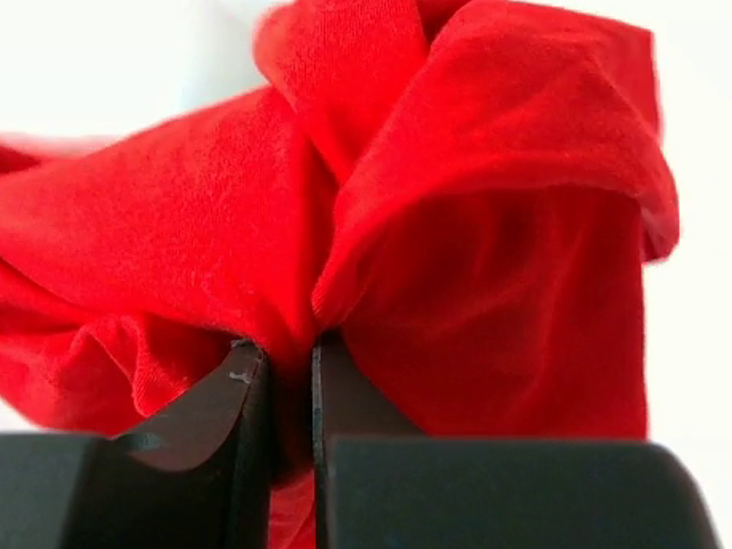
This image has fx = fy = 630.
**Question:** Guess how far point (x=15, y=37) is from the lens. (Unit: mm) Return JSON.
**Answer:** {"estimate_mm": 702}

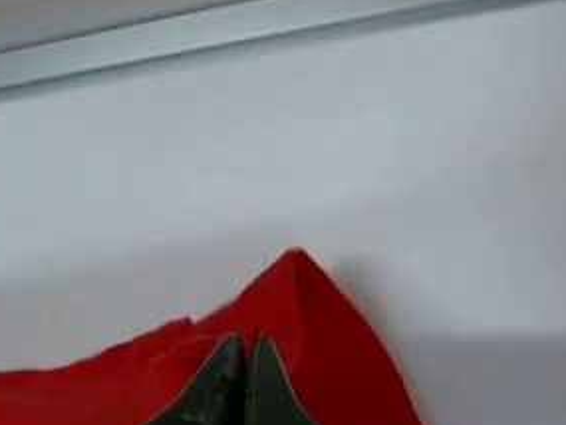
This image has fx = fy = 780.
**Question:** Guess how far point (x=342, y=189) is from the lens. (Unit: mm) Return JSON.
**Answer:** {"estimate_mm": 339}

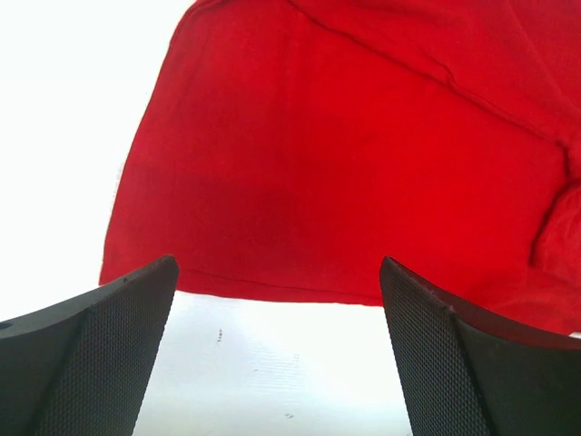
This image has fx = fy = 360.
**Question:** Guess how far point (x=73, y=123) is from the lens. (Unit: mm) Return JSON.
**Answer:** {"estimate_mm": 222}

